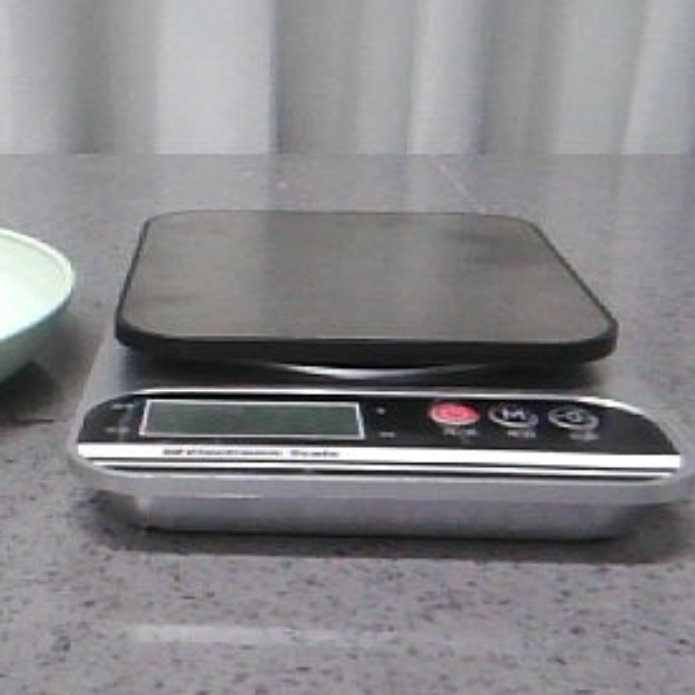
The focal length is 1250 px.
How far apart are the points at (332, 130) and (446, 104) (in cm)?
10.0
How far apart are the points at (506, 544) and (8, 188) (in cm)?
55.4
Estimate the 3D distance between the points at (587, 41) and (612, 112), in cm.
4.8
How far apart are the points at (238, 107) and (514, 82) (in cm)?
18.8
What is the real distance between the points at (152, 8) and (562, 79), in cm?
27.2
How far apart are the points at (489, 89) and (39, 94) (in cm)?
28.6
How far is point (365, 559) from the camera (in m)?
0.289
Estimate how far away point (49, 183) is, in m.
0.776
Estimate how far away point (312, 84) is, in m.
0.822
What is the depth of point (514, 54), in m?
0.793
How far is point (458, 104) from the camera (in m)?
0.753
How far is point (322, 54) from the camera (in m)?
0.818
